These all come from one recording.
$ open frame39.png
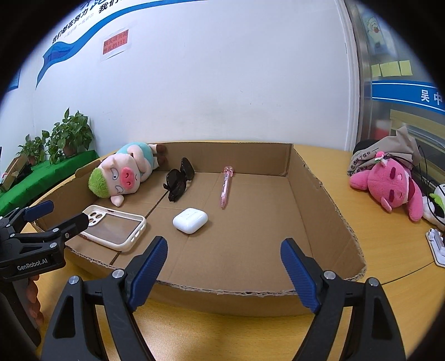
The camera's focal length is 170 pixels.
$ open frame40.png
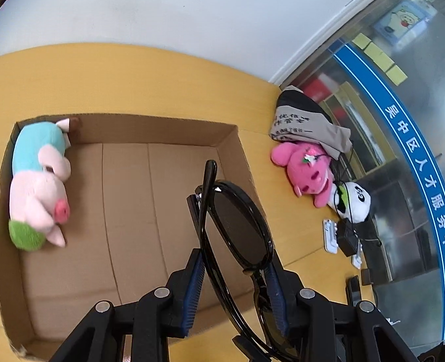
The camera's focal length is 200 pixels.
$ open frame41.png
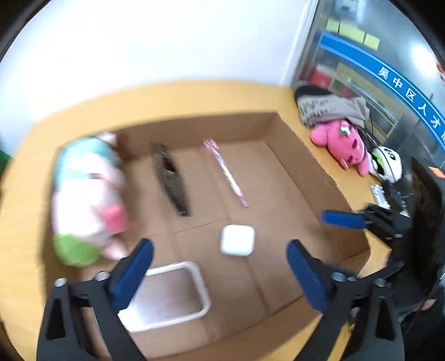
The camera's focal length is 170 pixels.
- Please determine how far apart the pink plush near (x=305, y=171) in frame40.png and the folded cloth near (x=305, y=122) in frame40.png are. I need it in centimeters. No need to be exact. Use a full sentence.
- distance from the pink plush near (x=305, y=171) in frame40.png to the folded cloth near (x=305, y=122) in frame40.png is roughly 20 cm
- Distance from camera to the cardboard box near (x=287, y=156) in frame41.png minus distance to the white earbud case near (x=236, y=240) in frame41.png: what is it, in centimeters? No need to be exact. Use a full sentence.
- The cardboard box near (x=287, y=156) in frame41.png is more remote from the camera than the white earbud case near (x=236, y=240) in frame41.png by 12 cm.
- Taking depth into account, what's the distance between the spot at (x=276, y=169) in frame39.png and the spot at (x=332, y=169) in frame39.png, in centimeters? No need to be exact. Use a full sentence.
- The distance from the spot at (x=276, y=169) in frame39.png to the spot at (x=332, y=169) in frame39.png is 24 cm.
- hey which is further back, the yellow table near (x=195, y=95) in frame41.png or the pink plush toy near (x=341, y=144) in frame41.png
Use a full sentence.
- Ranking the yellow table near (x=195, y=95) in frame41.png and the pink plush toy near (x=341, y=144) in frame41.png by depth, the farther comes out as the yellow table.
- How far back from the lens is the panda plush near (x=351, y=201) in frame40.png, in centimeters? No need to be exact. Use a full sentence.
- Looking through the camera, the panda plush near (x=351, y=201) in frame40.png is about 60 cm away.
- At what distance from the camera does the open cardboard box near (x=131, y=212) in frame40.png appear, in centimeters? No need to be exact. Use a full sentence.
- In camera coordinates, the open cardboard box near (x=131, y=212) in frame40.png has a depth of 31 cm.
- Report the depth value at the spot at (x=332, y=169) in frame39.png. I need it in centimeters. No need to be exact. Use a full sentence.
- The distance from the camera to the spot at (x=332, y=169) in frame39.png is 48 cm.
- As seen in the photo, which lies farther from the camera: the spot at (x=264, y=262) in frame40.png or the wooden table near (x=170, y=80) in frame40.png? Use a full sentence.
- In terms of distance to the camera, between the spot at (x=264, y=262) in frame40.png and the wooden table near (x=170, y=80) in frame40.png the larger belongs to the wooden table near (x=170, y=80) in frame40.png.
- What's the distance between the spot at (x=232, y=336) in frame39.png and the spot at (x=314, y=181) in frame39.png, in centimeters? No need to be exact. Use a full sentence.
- The estimated distance from the spot at (x=314, y=181) in frame39.png to the spot at (x=232, y=336) in frame39.png is 21 cm.
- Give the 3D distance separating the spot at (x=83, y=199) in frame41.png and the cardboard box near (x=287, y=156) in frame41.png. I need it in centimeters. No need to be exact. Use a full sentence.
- The 3D distance between the spot at (x=83, y=199) in frame41.png and the cardboard box near (x=287, y=156) in frame41.png comes to 37 cm.
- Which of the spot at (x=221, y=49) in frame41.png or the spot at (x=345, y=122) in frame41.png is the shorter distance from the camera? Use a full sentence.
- Of the spot at (x=221, y=49) in frame41.png and the spot at (x=345, y=122) in frame41.png, nearest the camera position is the spot at (x=345, y=122) in frame41.png.
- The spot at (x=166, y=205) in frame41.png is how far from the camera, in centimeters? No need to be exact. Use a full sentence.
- Seen from the camera, the spot at (x=166, y=205) in frame41.png lies at a depth of 26 cm.
